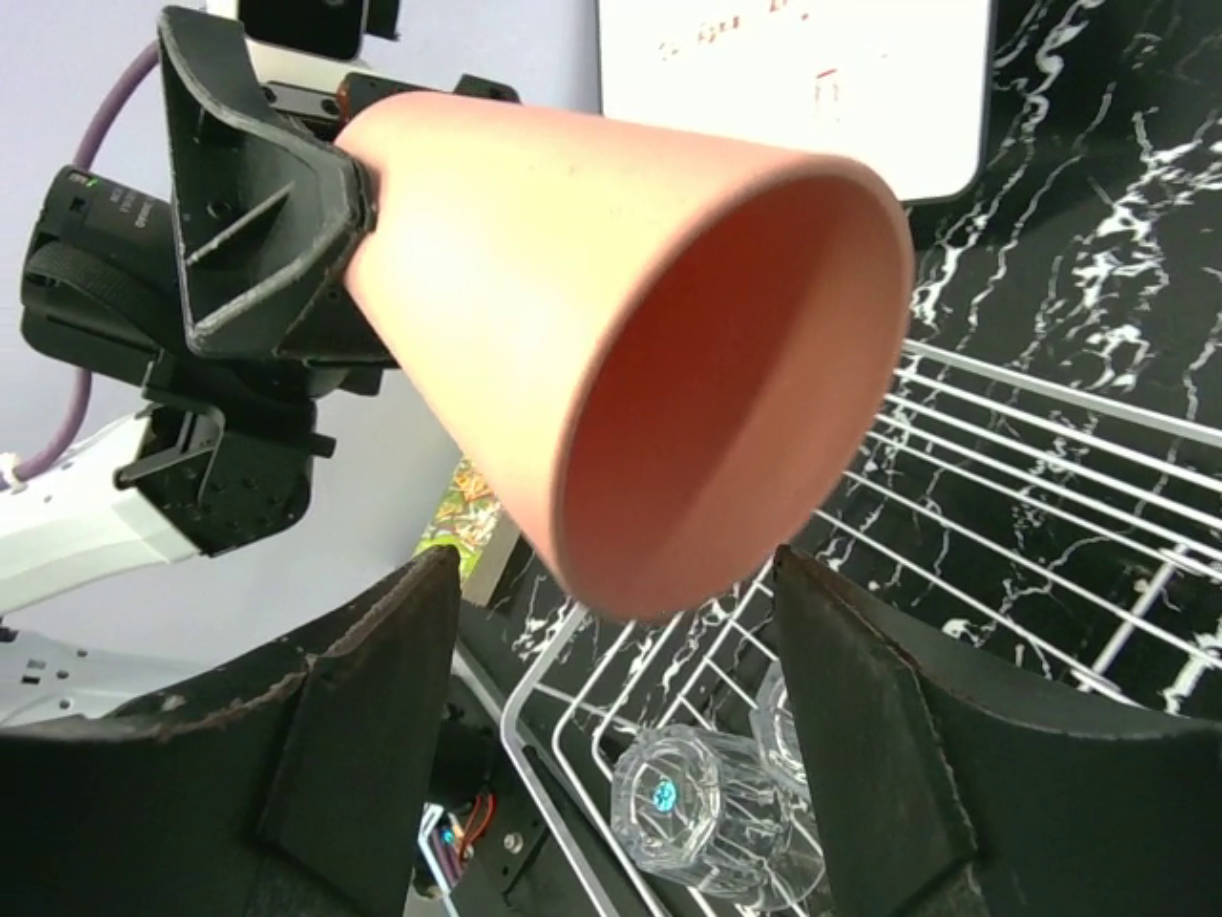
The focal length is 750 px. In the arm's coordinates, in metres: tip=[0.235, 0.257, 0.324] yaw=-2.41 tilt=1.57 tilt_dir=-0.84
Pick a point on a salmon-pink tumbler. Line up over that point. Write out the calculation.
Salmon-pink tumbler: pixel (718, 323)
Spot straight below the gripper: (609, 564)
Error right in the image ≈ 0.031 m
Error up in the image ≈ 0.051 m
Image right, in the arm's axes = (cos(yaw), sin(yaw)) = (cos(-2.41), sin(-2.41)) = (-0.744, -0.668)
Image up, in the arm's axes = (-sin(yaw), cos(yaw)) = (0.668, -0.744)
Move = error right · image right + error up · image up = 0.031 · (-0.744, -0.668) + 0.051 · (0.668, -0.744) = (0.011, -0.059) m
Target = tip + move = (0.235, 0.257) + (0.011, -0.059) = (0.246, 0.198) m
Distance to move = √(0.011² + (-0.059)²) = 0.060 m
Lined up to begin with (within 0.02 m)? 0.060 ≥ 0.02, so no
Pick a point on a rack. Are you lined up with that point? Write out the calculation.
Rack: pixel (1037, 516)
Spot straight below the gripper: (609, 564)
Error right in the image ≈ 0.042 m
Error up in the image ≈ 0.156 m
Image right, in the arm's axes = (cos(yaw), sin(yaw)) = (cos(-2.41), sin(-2.41)) = (-0.744, -0.668)
Image up, in the arm's axes = (-sin(yaw), cos(yaw)) = (0.668, -0.744)
Move = error right · image right + error up · image up = 0.042 · (-0.744, -0.668) + 0.156 · (0.668, -0.744) = (0.073, -0.144) m
Target = tip + move = (0.235, 0.257) + (0.073, -0.144) = (0.308, 0.113) m
Distance to move = √(0.073² + (-0.144)²) = 0.161 m
Lined up (within 0.02 m)? 0.161 ≥ 0.02, so no
